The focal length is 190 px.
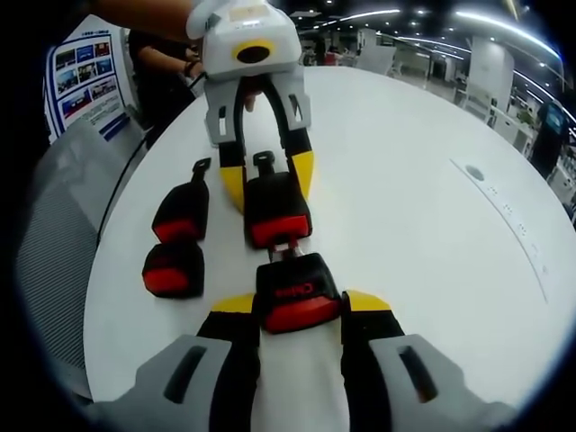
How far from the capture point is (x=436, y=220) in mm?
158

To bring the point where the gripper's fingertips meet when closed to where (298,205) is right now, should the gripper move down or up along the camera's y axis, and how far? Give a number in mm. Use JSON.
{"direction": "up", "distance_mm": 66}

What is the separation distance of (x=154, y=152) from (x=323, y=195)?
40.1 cm

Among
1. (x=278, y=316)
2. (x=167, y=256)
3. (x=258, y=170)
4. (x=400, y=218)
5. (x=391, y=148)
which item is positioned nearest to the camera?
(x=278, y=316)

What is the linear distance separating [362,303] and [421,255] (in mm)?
88

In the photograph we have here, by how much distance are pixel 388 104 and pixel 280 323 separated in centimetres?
57.3

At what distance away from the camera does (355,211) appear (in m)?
0.174

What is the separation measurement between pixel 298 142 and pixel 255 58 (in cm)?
8.9

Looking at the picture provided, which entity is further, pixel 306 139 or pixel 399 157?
pixel 399 157

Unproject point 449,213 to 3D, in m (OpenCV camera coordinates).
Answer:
(0.174, 0.003, 0.161)

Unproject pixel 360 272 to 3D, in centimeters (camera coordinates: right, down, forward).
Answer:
(5.0, 4.7, 13.3)

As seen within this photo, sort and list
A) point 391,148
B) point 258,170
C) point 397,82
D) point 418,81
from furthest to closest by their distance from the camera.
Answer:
point 418,81 → point 397,82 → point 391,148 → point 258,170

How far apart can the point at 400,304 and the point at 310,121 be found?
0.173 m

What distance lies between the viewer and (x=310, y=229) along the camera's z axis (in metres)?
0.147

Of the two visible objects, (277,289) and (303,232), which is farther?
(303,232)

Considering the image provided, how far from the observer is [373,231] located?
0.515 ft

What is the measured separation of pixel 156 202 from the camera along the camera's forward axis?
21.0 centimetres

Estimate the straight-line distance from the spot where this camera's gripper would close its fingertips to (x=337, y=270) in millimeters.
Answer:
35

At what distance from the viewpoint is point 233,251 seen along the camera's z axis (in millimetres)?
153

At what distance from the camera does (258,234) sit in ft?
0.456

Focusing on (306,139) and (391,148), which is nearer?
(306,139)

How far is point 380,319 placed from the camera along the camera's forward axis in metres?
0.070

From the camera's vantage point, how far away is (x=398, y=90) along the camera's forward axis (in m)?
0.599

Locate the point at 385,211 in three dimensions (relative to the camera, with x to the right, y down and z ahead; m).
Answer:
(0.089, 0.001, 0.171)

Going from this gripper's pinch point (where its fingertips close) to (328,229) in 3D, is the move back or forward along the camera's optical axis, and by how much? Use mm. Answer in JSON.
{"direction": "forward", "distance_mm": 37}

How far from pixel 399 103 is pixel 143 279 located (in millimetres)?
687

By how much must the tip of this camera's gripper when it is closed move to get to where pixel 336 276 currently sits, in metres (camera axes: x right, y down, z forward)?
(0.027, -0.013, 0.007)
